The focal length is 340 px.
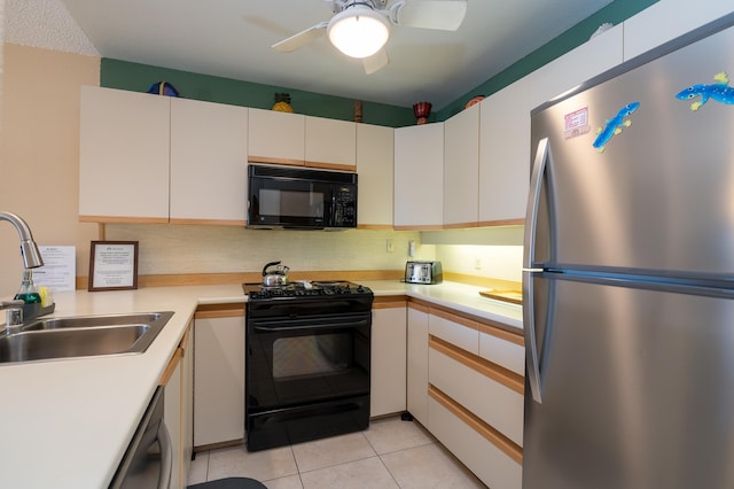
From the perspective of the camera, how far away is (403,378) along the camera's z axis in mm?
2336

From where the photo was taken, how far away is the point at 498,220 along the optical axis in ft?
6.33

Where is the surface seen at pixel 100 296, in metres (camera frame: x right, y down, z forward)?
(-1.51, 0.30, 1.95)

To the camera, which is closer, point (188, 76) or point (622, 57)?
point (622, 57)

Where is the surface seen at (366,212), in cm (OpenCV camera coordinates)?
(0, -24, 257)

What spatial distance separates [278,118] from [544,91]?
160cm

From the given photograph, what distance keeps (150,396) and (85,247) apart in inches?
79.2

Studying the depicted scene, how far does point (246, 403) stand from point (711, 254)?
6.98ft

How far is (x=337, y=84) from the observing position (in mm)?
2598

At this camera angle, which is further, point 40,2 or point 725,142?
point 40,2

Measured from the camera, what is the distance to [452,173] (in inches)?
94.8

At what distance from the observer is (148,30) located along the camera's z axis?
1.98 m

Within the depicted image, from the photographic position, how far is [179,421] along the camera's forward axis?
137 centimetres

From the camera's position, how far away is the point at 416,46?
2096 millimetres

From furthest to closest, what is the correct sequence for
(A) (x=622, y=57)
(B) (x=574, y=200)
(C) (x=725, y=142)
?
(A) (x=622, y=57) → (B) (x=574, y=200) → (C) (x=725, y=142)

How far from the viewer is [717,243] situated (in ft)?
2.47

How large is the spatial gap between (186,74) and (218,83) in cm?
21

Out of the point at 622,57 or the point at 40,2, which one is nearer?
the point at 622,57

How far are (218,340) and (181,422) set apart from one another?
0.58m

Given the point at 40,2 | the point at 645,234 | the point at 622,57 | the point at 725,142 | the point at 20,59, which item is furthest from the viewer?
the point at 20,59

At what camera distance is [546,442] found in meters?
1.17

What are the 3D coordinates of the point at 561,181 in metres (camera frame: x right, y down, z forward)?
(0.62, -0.20, 1.10)

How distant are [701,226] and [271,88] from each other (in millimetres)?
2644
